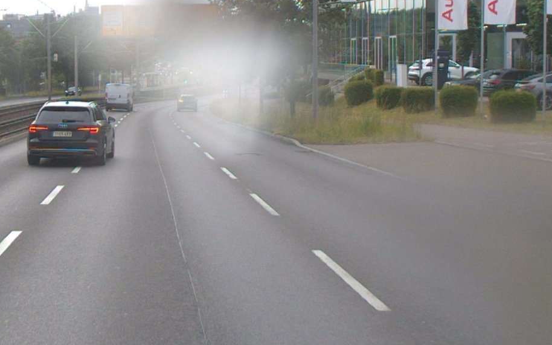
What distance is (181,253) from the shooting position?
32.3ft

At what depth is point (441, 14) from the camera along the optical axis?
1861 inches

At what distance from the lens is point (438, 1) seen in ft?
155

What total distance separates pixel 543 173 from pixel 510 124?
17.3m

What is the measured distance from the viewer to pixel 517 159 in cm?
2175

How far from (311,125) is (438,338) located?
99.5 feet

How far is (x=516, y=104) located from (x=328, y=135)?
26.6 feet

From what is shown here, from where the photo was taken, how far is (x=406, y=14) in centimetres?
8073

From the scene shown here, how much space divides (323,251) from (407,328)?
11.0 feet

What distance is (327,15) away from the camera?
138 feet

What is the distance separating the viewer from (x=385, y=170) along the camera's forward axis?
2112cm

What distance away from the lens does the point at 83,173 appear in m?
19.7

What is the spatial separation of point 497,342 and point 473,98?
125ft

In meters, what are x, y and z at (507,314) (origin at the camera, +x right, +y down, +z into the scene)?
(1.65, 0.96, 7.37)

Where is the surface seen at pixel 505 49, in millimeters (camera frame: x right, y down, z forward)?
(17373, -8963, 76221)

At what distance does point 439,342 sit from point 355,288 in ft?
5.74

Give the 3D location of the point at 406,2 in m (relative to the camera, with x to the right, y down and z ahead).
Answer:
(10.58, -13.30, 80.64)

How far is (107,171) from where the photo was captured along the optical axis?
2009cm
